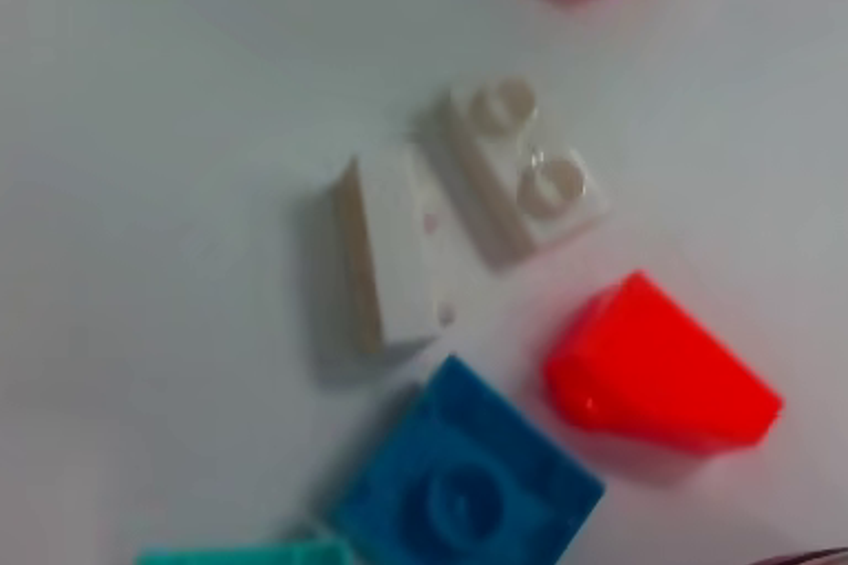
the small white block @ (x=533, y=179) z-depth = 0.235 metres.
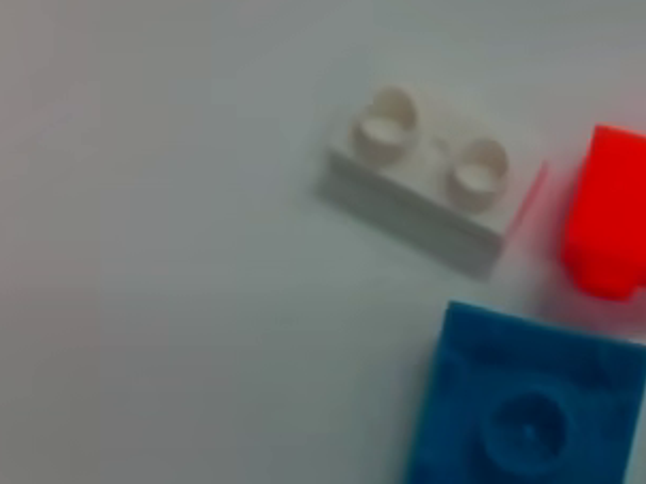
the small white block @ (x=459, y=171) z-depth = 0.194 metres.
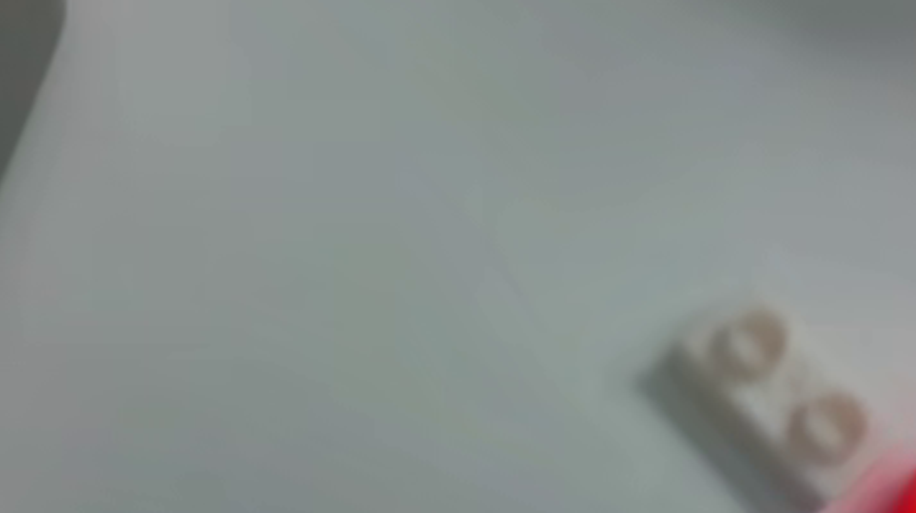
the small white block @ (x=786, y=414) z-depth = 0.217 metres.
